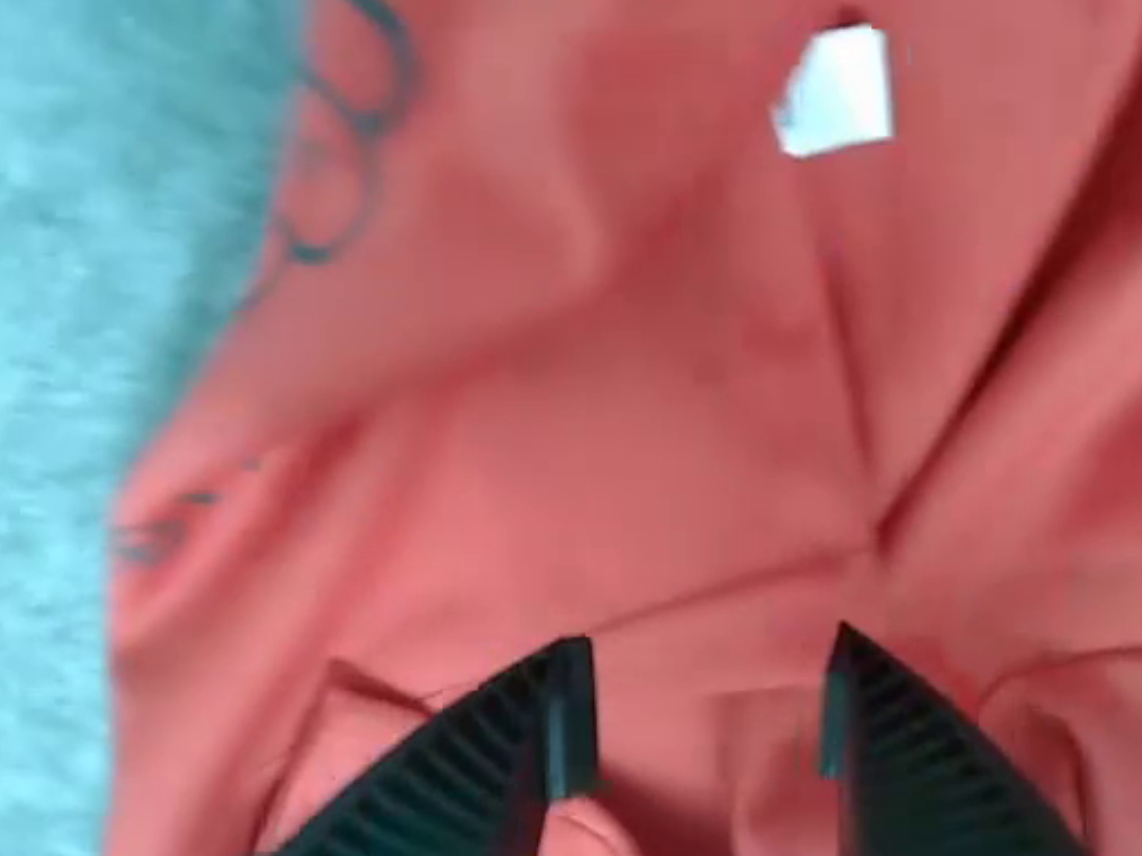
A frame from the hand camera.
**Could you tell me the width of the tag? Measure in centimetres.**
about 1.5 cm

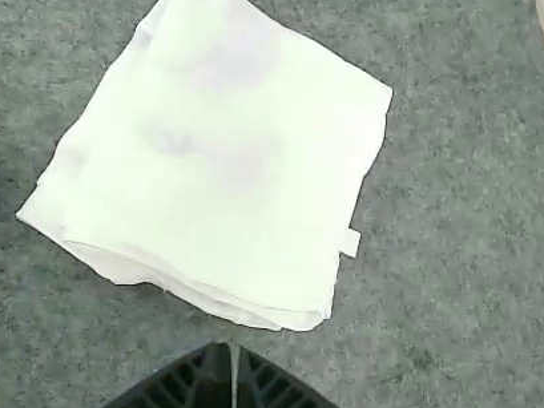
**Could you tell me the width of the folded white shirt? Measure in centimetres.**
about 15.9 cm

